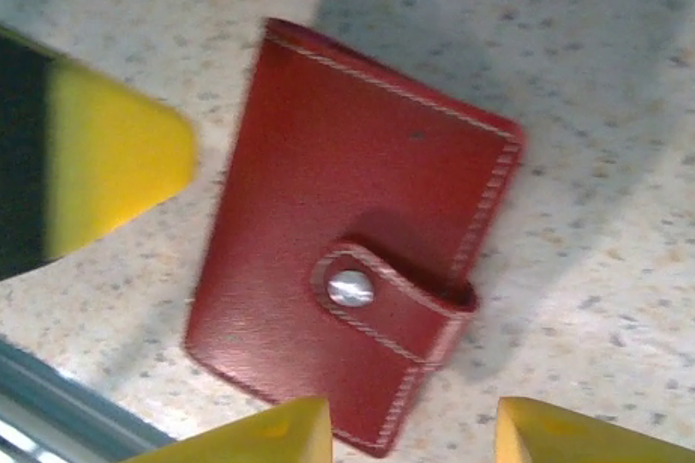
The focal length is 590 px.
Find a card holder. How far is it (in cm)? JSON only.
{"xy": [349, 205], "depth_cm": 14.3}
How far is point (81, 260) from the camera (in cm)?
22.1
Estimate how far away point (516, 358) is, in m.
0.160
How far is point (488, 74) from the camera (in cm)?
14.5
